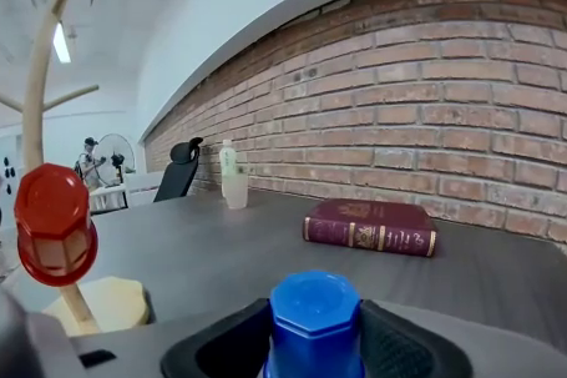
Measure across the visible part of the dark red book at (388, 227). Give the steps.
True size ≈ 21.2 cm
Endpoints: (306, 218), (435, 232)
Apparent size = √((435 − 306)² + (232 − 218)²) = 130 px
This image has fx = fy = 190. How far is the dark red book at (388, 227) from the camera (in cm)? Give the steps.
Depth = focal length × true size ÷ apparent size = 190 × 21.2 ÷ 130 = 31.0 cm
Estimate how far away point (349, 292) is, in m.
0.10
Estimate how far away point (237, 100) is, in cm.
85.0
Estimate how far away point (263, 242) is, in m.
0.33
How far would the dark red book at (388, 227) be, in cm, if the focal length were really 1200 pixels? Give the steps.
Depth = focal length × true size ÷ apparent size = 1200 × 21.2 ÷ 130 = 195.7 cm
